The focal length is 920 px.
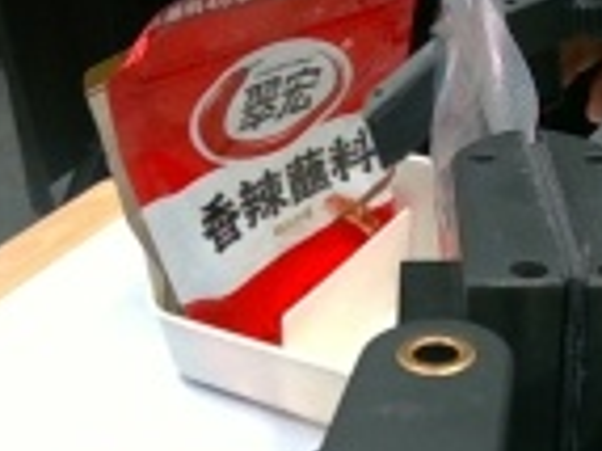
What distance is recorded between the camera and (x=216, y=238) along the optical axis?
459mm

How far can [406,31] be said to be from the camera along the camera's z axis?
46.3 centimetres

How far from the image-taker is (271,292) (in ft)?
1.59

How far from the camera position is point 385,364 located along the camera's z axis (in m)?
0.08

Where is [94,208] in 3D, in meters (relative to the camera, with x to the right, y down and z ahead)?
(-0.147, -0.012, 0.717)

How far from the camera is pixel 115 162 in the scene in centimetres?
43.7

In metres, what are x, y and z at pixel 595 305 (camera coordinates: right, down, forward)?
(0.027, 0.007, 0.082)

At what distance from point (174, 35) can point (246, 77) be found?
0.159 ft

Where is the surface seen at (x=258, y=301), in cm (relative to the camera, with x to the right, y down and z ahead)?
(-1.9, 3.9, 48.0)

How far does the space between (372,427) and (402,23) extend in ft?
1.35

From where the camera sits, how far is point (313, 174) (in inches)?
19.23

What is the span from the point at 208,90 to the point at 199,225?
2.65 inches

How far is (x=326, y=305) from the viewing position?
475 mm

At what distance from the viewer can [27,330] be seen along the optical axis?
1.855 feet

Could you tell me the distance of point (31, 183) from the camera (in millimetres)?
1688
